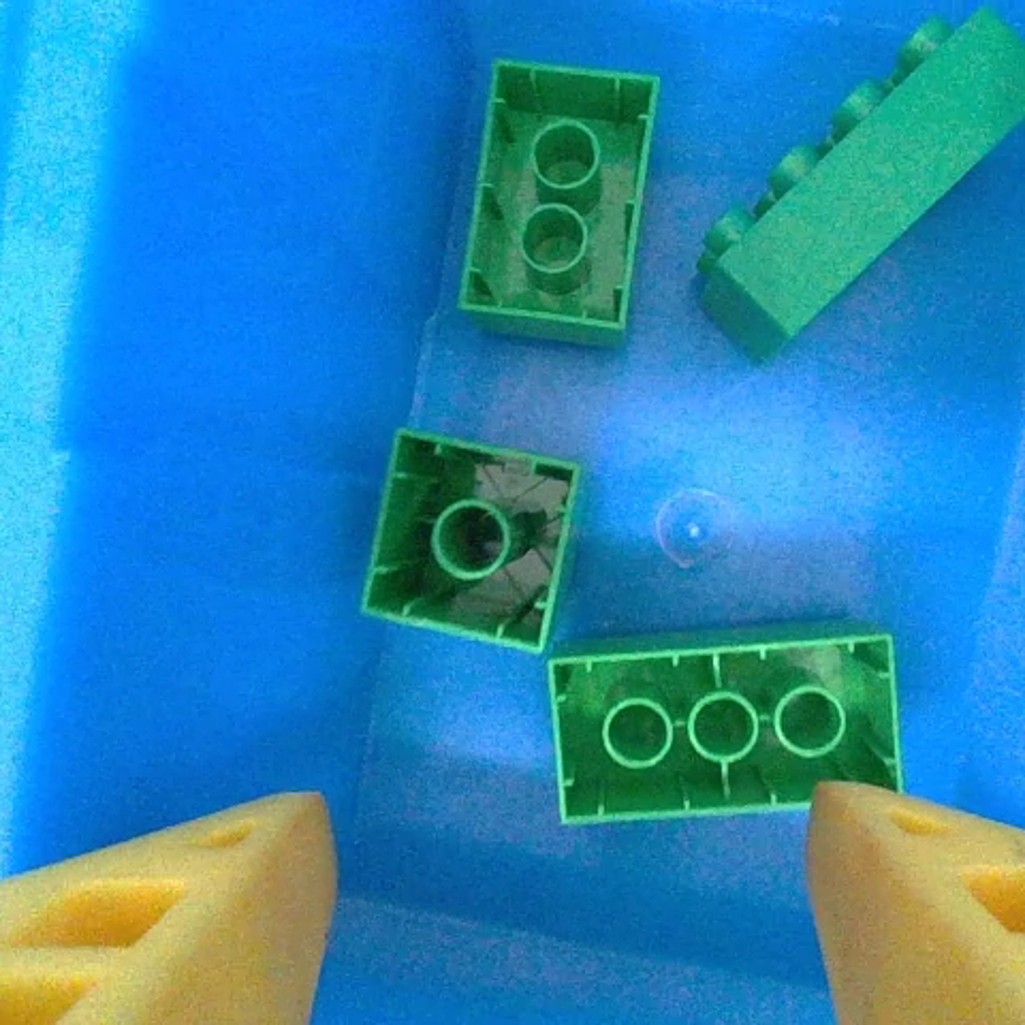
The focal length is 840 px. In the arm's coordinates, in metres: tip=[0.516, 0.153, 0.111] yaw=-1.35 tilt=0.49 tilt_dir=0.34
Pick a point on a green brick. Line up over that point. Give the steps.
Green brick: at (566, 129)
Going straight down, the gripper lands at: (592, 712)
Gap right in the image ≈ -0.002 m
Gap up in the image ≈ 0.107 m
Image right, in the arm's axes = (cos(yaw), sin(yaw)) = (cos(-1.35), sin(-1.35)) = (0.219, -0.976)
Image up, in the arm's axes = (-sin(yaw), cos(yaw)) = (0.976, 0.219)
Move = gap right × image right + gap up × image up = -0.002 × (0.219, -0.976) + 0.107 × (0.976, 0.219) = (0.104, 0.025) m
New position = tip + move = (0.516, 0.153) + (0.104, 0.025) = (0.620, 0.178) m
Length of the move = √(0.104² + 0.025²) = 0.107 m
Lined up already (within 0.02 m)? 0.107 ≥ 0.02, so no
